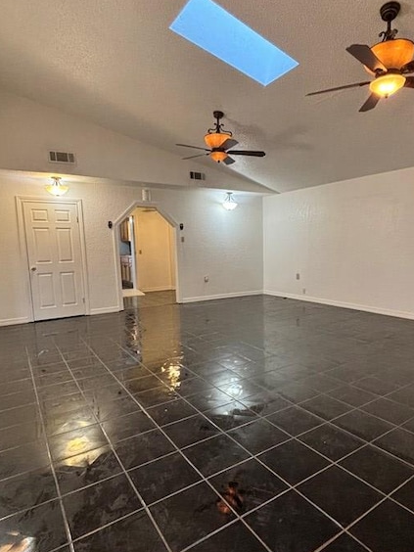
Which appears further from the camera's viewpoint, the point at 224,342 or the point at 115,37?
the point at 224,342

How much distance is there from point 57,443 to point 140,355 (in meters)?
1.73

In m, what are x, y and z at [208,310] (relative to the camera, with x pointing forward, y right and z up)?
(6.55, 0.08, -0.66)

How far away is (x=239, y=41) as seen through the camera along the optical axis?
12.0 feet

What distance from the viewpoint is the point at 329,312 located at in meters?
5.98

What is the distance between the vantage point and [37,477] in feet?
6.70

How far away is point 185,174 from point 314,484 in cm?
568

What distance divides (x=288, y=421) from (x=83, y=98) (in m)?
4.80

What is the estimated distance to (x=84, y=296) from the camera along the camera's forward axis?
6.50 meters

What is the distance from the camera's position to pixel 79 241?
6.41 metres

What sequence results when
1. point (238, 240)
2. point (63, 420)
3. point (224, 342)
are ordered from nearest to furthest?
point (63, 420) → point (224, 342) → point (238, 240)

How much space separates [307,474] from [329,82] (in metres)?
3.58

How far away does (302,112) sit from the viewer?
423 cm

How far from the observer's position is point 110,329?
539cm

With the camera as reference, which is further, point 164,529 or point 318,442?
point 318,442

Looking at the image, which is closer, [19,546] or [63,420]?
[19,546]

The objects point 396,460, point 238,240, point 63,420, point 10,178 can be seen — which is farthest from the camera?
point 238,240

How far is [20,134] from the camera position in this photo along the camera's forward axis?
528cm

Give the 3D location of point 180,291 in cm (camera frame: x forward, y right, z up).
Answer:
(742, -51, -33)

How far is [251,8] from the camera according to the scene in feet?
9.45

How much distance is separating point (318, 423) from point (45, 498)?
169 centimetres

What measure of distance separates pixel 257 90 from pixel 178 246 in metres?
3.82

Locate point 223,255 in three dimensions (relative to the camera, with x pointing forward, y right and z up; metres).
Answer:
(7.86, 0.42, 0.43)
